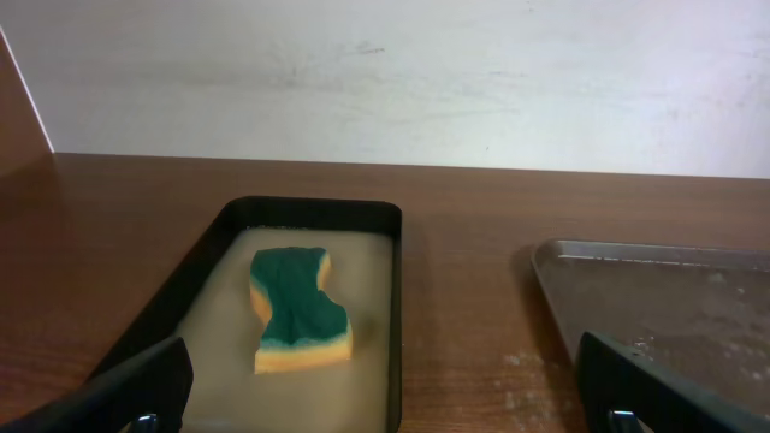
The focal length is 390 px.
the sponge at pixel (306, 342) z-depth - 27.2 cm
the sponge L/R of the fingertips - left
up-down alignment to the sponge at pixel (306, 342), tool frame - 12.5 cm down
